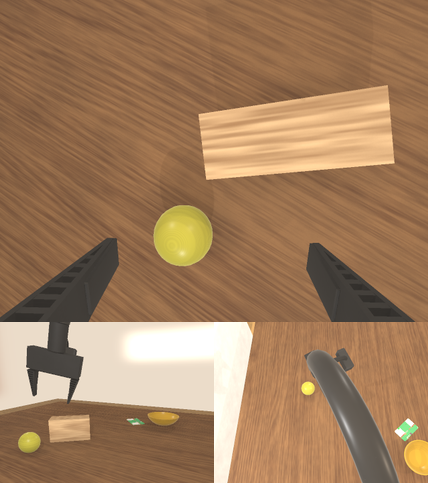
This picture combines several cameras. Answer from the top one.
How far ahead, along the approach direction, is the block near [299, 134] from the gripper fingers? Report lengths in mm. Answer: Approximately 70 mm.
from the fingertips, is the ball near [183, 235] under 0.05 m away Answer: No.
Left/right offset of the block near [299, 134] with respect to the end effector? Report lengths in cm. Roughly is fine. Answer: Maybe 6 cm right.
